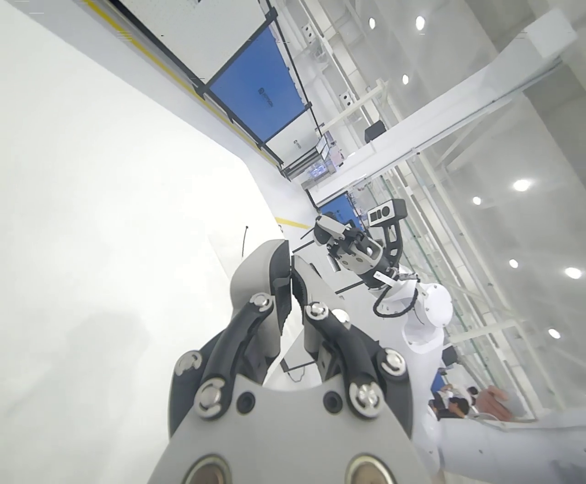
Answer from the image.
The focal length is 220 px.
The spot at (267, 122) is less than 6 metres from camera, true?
yes
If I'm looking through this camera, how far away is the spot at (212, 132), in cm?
192.3 centimetres
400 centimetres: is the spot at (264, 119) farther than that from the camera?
no
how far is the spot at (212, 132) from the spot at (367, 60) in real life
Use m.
4.301 metres
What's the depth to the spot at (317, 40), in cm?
402.0 centimetres
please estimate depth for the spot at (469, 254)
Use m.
4.115 metres
